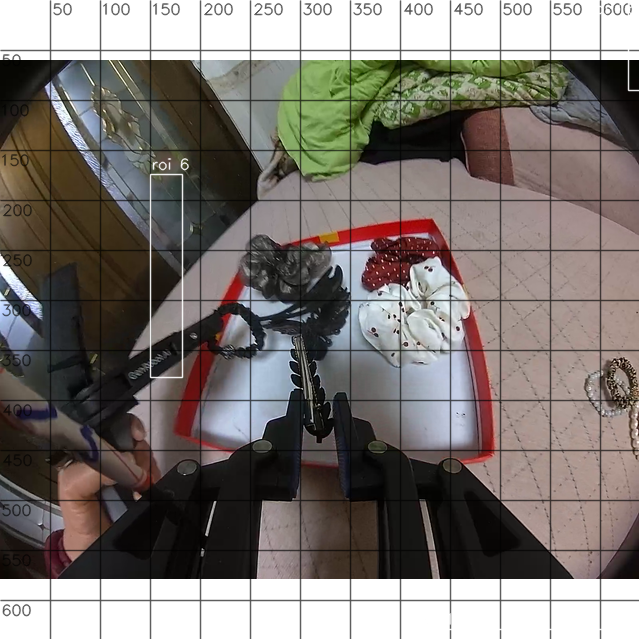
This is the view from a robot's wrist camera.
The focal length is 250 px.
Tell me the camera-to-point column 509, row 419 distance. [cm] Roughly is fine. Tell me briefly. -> Roughly 13 centimetres from the viewpoint.
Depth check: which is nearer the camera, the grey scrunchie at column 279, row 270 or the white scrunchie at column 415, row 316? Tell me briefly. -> The white scrunchie sits closer.
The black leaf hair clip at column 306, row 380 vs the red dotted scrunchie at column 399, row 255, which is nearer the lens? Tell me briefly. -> That's the black leaf hair clip.
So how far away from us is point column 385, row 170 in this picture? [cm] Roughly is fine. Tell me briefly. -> Roughly 42 centimetres.
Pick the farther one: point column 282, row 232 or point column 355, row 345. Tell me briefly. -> Point column 282, row 232 sits farther back.
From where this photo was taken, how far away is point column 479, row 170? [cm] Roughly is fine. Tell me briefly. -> Approximately 34 centimetres.
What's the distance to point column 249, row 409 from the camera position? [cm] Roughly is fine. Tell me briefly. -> I'd estimate 21 centimetres.
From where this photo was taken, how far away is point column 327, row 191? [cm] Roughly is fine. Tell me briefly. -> About 45 centimetres.
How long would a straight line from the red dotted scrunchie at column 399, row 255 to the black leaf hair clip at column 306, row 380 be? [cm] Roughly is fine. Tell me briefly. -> Straight line: 16 centimetres.
